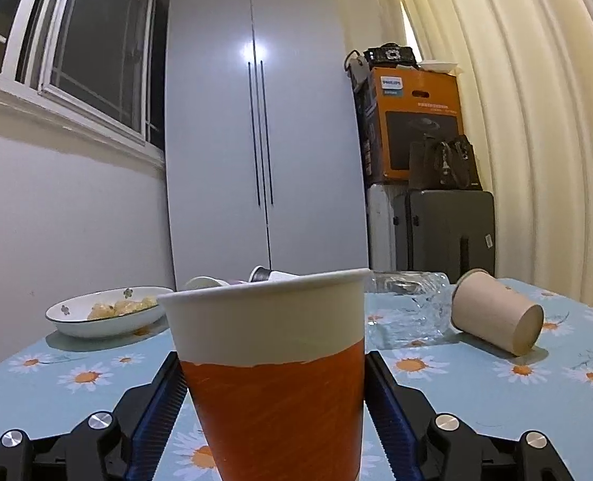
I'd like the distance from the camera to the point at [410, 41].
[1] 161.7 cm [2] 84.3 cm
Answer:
1
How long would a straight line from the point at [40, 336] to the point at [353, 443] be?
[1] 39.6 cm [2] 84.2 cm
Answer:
2
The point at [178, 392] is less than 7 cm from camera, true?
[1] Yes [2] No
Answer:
2
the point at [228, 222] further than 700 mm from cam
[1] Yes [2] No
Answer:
1
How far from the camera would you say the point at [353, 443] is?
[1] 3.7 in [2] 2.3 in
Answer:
1
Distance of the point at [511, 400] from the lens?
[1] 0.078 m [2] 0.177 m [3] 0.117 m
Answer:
2
